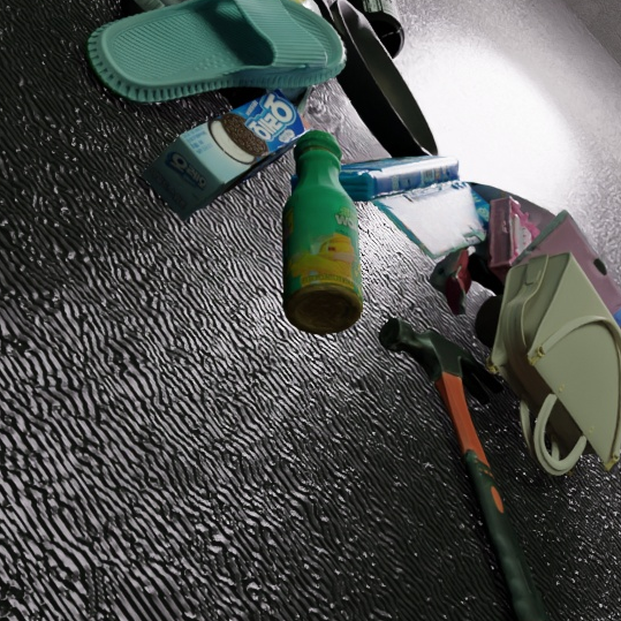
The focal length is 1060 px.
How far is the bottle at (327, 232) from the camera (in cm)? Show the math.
Opposite edges: (313, 129), (324, 335)
Physical span ≈ 18.4 cm
Span in the image = √((324 - 313)² + (335 - 129)²) = 206 px
Distance from the camera = focal length × physical span / span in the image = 1060 × 18.4 / 206 = 94.7 cm
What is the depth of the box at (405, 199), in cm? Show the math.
Opposite edges: (350, 199), (477, 200)
Physical span ≈ 13.4 cm
Span in the image = √((477 - 350)² + (200 - 199)²) = 127 px
Distance from the camera = focal length × physical span / span in the image = 1060 × 13.4 / 127 = 111.8 cm
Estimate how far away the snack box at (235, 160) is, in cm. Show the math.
Opposite edges: (156, 193), (296, 104)
Physical span ≈ 15.2 cm
Span in the image = √((296 - 156)² + (193 - 104)²) = 166 px
Distance from the camera = focal length × physical span / span in the image = 1060 × 15.2 / 166 = 97.1 cm
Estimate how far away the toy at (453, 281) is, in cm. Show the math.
Opposite edges: (459, 249), (458, 315)
Physical span ≈ 7.0 cm
Span in the image = √((459 - 458)² + (315 - 249)²) = 66 px
Distance from the camera = focal length × physical span / span in the image = 1060 × 7.0 / 66 = 112.4 cm
